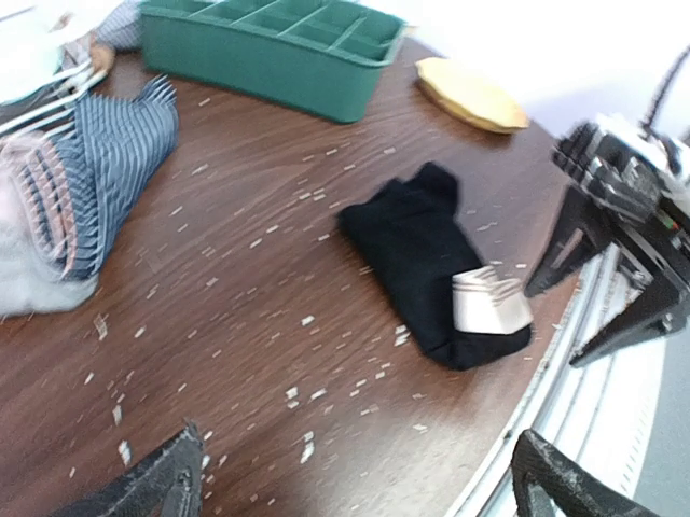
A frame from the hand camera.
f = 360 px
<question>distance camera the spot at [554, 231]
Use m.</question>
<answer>0.199</answer>
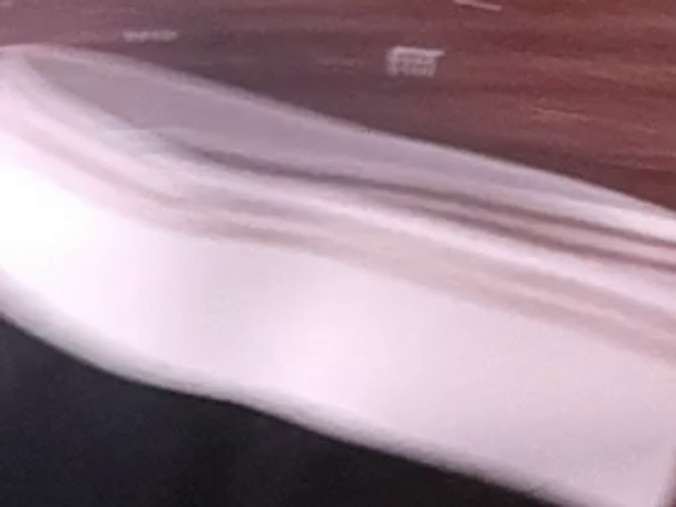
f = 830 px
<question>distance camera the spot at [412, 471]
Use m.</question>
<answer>0.156</answer>
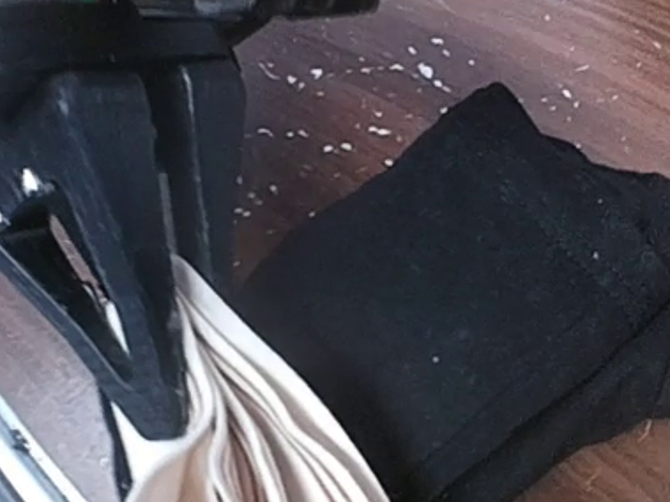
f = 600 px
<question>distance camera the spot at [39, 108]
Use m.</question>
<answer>0.099</answer>
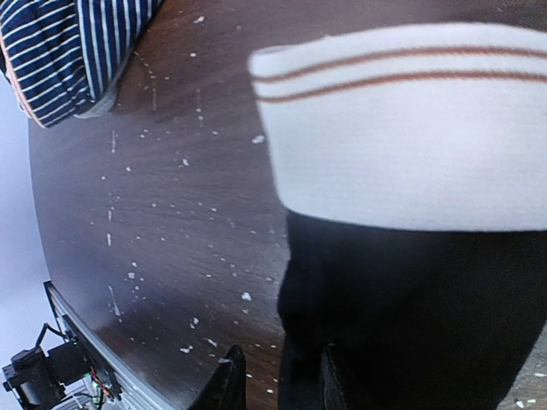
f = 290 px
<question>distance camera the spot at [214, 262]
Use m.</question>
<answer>0.136</answer>
